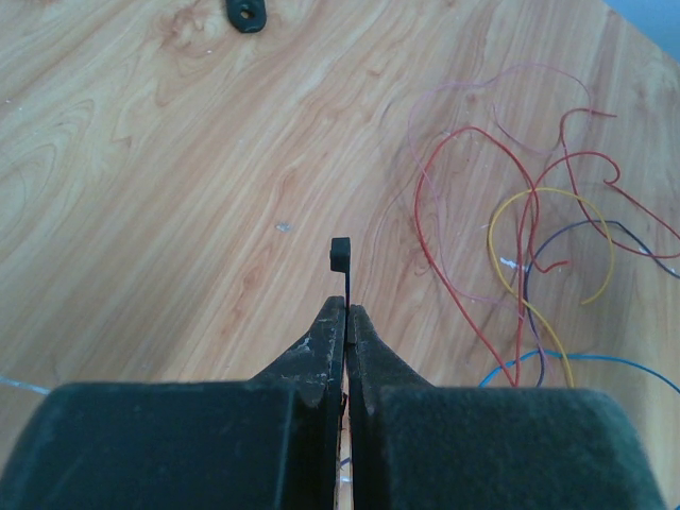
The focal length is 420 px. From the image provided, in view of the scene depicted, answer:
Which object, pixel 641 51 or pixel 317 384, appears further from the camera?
pixel 641 51

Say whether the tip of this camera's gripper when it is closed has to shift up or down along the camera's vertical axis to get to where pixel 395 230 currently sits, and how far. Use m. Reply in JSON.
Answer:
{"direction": "up", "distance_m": 0.036}

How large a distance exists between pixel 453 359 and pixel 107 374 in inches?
7.02

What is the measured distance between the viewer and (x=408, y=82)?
302mm

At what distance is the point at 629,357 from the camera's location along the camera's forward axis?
11.65 inches

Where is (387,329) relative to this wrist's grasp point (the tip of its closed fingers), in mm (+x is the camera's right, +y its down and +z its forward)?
(24, 21, 84)

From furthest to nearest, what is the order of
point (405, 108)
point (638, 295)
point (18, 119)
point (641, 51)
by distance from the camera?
point (641, 51), point (638, 295), point (405, 108), point (18, 119)

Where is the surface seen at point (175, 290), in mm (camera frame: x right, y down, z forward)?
(-82, 15, 199)

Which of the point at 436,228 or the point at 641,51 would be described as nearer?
the point at 436,228

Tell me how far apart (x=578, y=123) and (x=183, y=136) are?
33.0 cm

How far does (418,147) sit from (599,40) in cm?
29.5

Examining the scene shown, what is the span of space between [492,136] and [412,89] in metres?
0.07

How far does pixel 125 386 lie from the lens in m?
0.04

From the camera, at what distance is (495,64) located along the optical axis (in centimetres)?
34.8

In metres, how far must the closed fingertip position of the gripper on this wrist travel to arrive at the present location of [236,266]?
0.09

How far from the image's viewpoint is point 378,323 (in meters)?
0.23

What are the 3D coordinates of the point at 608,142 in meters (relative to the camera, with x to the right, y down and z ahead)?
(0.237, -0.105, 0.372)

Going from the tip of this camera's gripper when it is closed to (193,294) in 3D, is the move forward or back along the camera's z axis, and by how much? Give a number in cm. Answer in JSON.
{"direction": "forward", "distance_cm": 5.2}

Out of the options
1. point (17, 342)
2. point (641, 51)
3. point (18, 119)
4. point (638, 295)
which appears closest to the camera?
point (17, 342)

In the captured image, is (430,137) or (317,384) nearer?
(317,384)

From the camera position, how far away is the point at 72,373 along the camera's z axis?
0.568 feet

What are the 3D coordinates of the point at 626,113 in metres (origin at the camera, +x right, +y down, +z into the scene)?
(0.273, -0.142, 0.399)

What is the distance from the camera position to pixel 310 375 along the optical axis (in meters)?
0.08

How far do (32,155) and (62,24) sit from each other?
81 mm

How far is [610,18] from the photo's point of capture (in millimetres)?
449

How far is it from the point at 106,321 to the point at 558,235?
0.30m

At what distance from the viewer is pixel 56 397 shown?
0.113 ft
